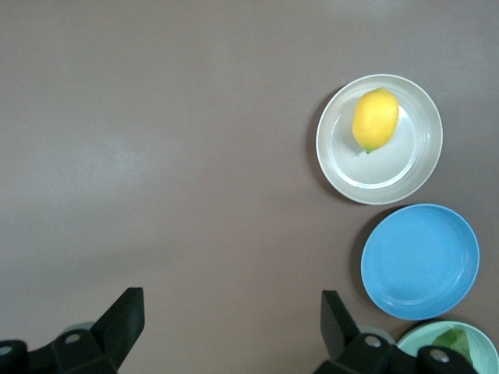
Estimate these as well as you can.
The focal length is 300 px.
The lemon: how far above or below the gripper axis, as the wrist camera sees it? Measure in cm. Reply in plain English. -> It's 14cm up.
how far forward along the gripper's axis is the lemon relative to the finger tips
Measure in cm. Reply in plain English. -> That'd be 26cm.
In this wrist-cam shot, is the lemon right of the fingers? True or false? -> true
